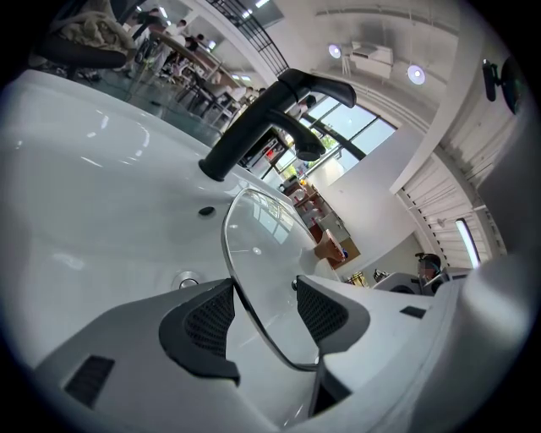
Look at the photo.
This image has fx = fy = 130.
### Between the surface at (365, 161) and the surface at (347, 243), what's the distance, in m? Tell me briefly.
Roughly 2.34 m.

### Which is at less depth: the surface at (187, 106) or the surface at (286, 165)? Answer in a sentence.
It looks like the surface at (187, 106) is nearer.

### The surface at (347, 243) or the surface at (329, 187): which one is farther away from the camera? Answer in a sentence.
It's the surface at (329, 187).

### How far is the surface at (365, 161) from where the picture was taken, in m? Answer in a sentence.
I'd estimate 2.91 m.

